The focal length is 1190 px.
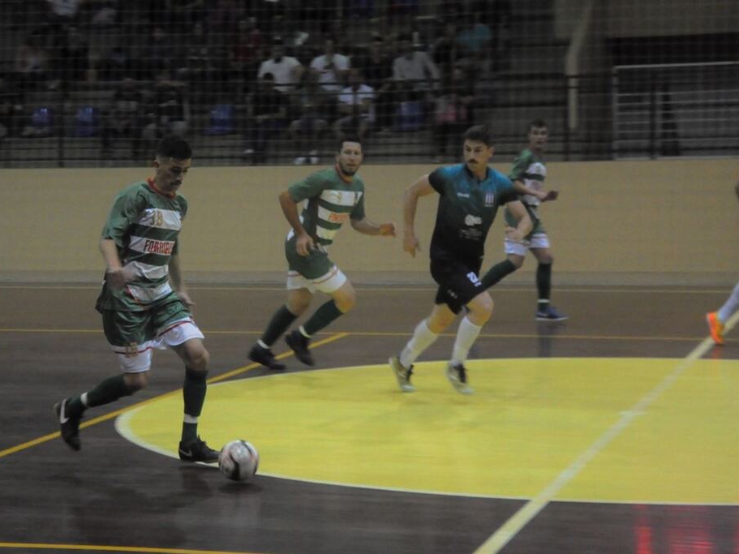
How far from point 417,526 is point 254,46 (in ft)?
53.4

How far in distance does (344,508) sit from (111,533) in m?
1.15

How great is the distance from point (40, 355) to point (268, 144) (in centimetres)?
912

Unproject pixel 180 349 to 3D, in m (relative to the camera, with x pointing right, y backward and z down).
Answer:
(-1.10, -6.93, 0.42)

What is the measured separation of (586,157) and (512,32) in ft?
9.34

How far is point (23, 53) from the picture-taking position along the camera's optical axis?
71.8 feet

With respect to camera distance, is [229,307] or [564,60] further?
[564,60]

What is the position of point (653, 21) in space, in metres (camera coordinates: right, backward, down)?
(4.68, -19.70, -4.21)

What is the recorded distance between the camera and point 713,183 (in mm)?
18016

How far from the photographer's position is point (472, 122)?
19396 mm

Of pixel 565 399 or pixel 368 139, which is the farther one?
pixel 368 139

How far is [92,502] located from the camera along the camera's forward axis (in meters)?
6.19

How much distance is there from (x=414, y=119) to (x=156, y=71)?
4879mm

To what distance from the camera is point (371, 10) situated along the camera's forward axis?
20.9 meters

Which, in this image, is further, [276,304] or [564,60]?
[564,60]

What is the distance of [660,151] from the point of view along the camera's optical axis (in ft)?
61.7

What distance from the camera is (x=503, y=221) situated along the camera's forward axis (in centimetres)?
1846

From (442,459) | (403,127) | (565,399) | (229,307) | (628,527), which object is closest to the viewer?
(628,527)

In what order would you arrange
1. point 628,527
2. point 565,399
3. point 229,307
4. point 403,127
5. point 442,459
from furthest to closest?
point 403,127 → point 229,307 → point 565,399 → point 442,459 → point 628,527

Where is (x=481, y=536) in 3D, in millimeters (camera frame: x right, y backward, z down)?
(508, -5423, 1178)

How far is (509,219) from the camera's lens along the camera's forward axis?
39.1 feet

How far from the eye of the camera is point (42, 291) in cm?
1833

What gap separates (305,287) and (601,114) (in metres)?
10.0
